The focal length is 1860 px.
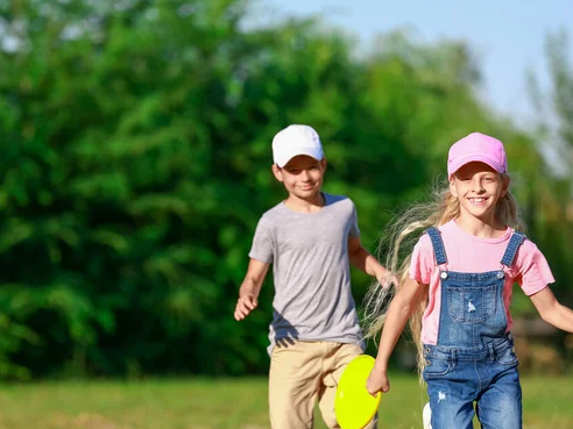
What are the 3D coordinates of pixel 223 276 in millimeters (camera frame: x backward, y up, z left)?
(-34306, -1137, 1169)

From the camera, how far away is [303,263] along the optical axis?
401 inches

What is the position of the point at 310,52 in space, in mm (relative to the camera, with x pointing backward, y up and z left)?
(-39296, 3415, -504)

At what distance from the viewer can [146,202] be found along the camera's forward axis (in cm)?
3283

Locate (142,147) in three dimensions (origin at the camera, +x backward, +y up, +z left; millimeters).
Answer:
(-31772, 1151, 2451)

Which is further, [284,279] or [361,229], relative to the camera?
[361,229]

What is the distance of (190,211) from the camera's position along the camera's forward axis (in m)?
33.7

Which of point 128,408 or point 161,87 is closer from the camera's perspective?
point 128,408

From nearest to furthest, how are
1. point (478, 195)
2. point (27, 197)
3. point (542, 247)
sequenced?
1. point (478, 195)
2. point (27, 197)
3. point (542, 247)

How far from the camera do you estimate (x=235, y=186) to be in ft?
119

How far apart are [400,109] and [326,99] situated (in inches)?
225

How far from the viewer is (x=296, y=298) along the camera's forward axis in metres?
10.2

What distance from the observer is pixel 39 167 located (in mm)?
30622

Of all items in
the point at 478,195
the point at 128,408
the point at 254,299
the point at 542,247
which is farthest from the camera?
the point at 542,247

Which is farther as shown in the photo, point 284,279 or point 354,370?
point 284,279

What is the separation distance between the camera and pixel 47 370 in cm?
3181

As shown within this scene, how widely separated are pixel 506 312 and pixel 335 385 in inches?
110

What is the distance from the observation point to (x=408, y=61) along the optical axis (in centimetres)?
6485

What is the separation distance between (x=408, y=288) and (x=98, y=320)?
23808mm

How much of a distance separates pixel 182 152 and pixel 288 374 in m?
22.9

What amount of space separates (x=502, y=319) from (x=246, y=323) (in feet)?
92.6

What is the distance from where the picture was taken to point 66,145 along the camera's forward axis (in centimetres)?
3141

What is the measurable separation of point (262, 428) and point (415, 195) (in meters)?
22.7
